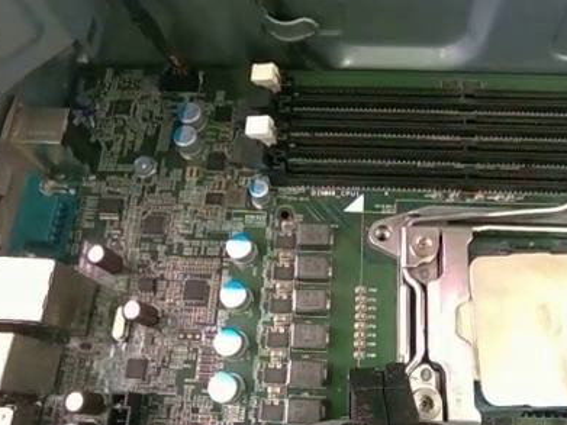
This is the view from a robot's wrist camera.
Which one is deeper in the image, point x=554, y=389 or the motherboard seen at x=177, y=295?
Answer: The motherboard seen at x=177, y=295 is farther.
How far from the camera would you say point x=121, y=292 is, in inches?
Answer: 7.4 in from the camera.
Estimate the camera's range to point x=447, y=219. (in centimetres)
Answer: It's about 18.0 cm away.
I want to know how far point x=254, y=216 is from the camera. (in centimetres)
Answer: Its depth is about 19.2 cm.
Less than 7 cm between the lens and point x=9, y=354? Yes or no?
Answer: no
